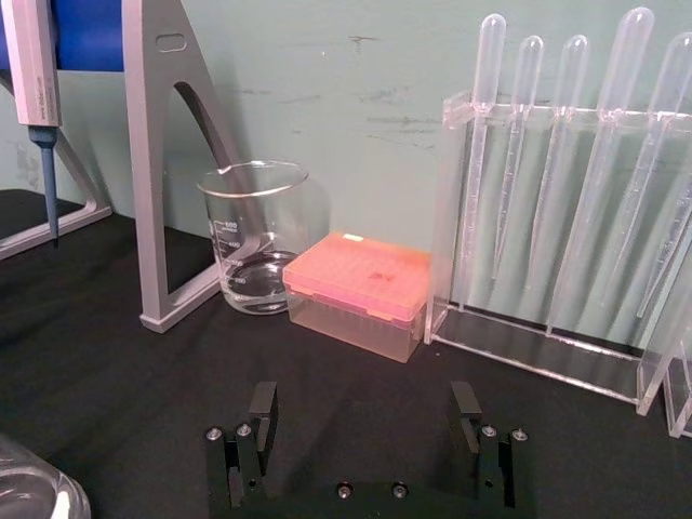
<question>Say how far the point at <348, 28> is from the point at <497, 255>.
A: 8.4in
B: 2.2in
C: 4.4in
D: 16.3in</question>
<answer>A</answer>
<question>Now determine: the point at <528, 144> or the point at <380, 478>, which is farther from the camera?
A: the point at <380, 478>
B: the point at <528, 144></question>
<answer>B</answer>
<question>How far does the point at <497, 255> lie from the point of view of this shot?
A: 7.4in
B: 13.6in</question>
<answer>B</answer>
